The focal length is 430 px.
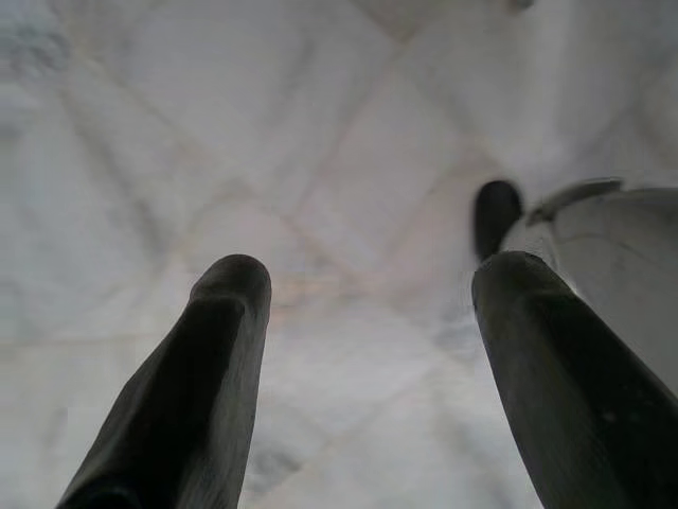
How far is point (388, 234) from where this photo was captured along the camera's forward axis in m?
0.600

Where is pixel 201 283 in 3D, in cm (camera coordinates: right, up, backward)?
(-2.8, -0.6, -8.4)

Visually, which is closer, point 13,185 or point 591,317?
point 591,317

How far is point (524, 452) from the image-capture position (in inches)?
3.05

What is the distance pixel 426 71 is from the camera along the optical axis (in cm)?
56.4

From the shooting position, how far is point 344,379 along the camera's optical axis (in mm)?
636

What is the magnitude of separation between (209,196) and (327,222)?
180mm

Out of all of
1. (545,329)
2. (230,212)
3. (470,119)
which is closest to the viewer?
(545,329)

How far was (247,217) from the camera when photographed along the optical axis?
0.622 metres

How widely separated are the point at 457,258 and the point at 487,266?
1.669 feet

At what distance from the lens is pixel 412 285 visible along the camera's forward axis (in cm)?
60.6

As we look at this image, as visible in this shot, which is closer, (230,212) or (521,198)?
(521,198)

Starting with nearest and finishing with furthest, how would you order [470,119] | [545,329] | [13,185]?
[545,329]
[470,119]
[13,185]

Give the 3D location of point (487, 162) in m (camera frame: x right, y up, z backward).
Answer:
(0.197, 0.122, -0.572)

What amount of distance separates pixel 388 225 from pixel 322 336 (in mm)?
191

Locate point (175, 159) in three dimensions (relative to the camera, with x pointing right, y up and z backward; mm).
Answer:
(-245, 137, -622)

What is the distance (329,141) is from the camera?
0.592 m

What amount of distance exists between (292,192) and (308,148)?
0.065 metres

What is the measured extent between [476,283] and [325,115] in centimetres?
52.5

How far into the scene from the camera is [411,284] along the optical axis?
1.987ft

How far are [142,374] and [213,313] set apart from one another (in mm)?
15

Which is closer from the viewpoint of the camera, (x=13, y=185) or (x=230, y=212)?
(x=230, y=212)

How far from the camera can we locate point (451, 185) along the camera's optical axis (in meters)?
0.581
